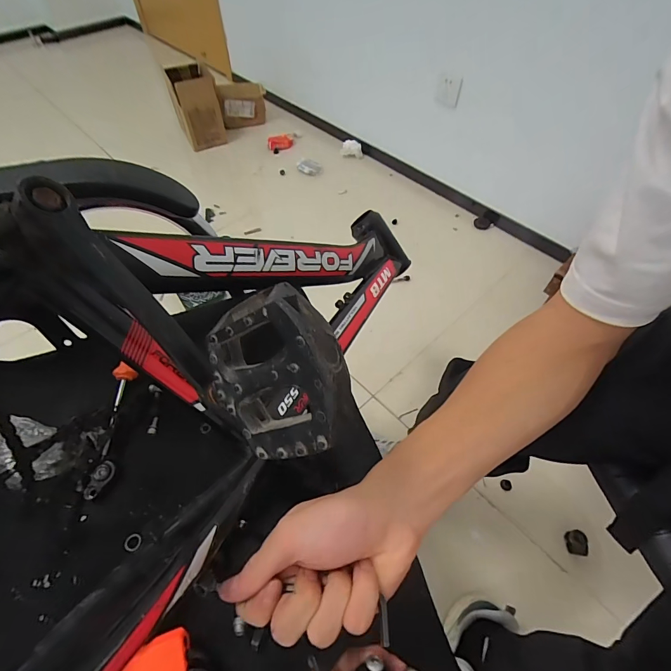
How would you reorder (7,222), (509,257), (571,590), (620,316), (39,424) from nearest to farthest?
(7,222) < (620,316) < (39,424) < (571,590) < (509,257)

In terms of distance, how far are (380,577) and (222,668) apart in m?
0.171

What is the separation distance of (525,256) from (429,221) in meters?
0.345

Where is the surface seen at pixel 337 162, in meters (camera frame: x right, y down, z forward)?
(0.006, -0.691, 1.465)

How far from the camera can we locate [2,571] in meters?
0.328

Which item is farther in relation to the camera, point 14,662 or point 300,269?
point 300,269

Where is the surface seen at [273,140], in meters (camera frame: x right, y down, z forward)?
(-0.249, -0.787, 1.485)

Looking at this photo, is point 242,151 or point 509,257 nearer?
point 509,257

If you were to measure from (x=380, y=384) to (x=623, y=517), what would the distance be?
57.5 centimetres

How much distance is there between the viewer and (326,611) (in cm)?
21.8

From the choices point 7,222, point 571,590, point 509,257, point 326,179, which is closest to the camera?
point 7,222

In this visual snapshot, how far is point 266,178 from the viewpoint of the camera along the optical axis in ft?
4.616

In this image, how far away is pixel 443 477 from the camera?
0.261 m

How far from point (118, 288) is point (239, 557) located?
0.255 metres

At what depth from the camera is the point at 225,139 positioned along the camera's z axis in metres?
1.544

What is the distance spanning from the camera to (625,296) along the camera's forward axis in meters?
0.273

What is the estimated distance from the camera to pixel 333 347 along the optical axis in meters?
0.192

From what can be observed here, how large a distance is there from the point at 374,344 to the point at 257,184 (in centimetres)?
80.0

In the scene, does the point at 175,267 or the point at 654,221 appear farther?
the point at 175,267

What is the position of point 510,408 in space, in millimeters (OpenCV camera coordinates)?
(135, 56, 284)

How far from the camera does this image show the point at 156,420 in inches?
15.80

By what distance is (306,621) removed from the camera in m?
0.218

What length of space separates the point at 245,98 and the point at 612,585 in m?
1.823
